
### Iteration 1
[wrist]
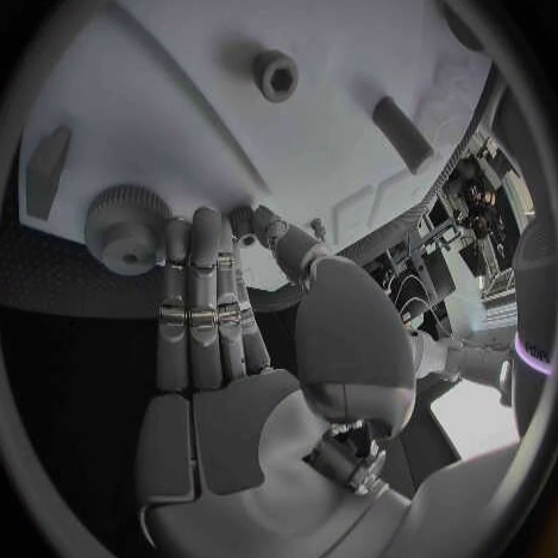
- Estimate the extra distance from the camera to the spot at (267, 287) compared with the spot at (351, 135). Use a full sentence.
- Compared with the spot at (351, 135), the spot at (267, 287) is farther from the lens by 0.244 m.

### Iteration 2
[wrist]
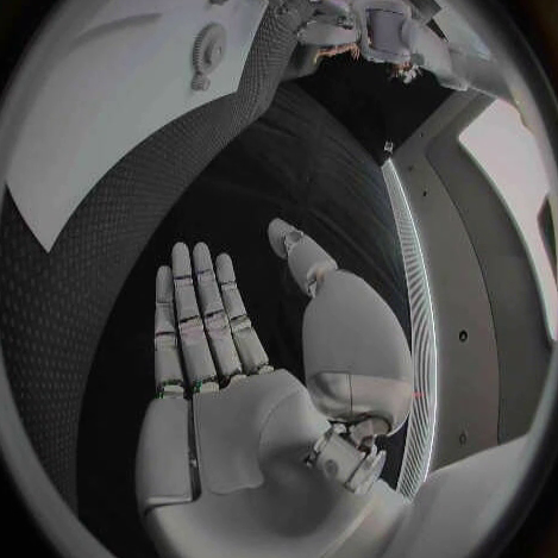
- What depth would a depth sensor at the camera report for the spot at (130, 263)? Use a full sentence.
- The distance from the camera to the spot at (130, 263) comes out to 0.200 m.
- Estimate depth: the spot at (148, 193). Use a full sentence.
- Measured from the camera, the spot at (148, 193) is 0.180 m away.
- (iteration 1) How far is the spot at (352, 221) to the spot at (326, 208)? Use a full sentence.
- A string stretched from the spot at (352, 221) to the spot at (326, 208) would measure 0.067 m.
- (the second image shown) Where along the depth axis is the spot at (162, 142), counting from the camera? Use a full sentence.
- The depth of the spot at (162, 142) is 0.155 m.
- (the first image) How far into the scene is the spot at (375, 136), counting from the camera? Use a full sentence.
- The camera is separated from the spot at (375, 136) by 0.089 m.
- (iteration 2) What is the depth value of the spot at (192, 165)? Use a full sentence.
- Along the camera's viewing axis, the spot at (192, 165) is 0.280 m out.
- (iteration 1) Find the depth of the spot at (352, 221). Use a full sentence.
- The camera sees the spot at (352, 221) at a depth of 0.206 m.
